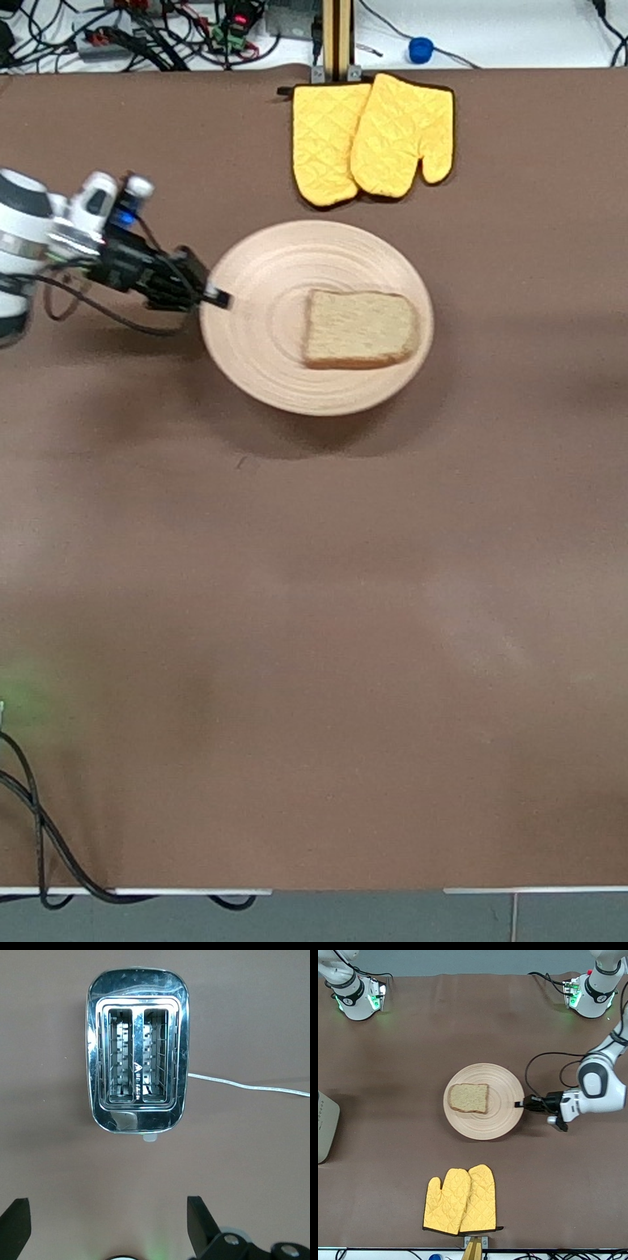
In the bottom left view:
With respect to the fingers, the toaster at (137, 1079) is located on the right.
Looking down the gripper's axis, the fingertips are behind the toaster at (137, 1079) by 258 millimeters.
